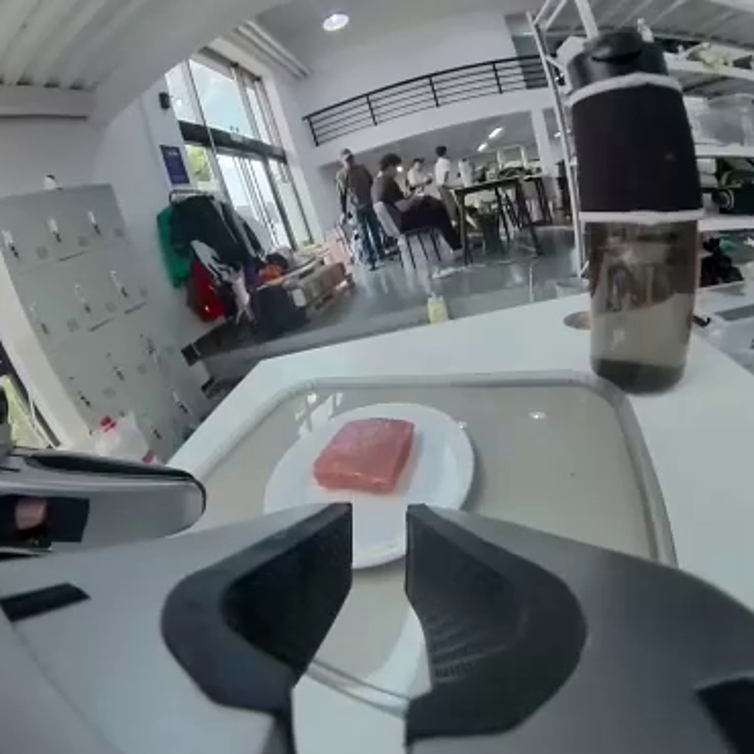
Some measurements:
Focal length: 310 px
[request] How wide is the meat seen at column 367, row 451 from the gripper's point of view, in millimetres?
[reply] 64 mm
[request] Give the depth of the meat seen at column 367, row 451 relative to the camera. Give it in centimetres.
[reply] 20.9 cm
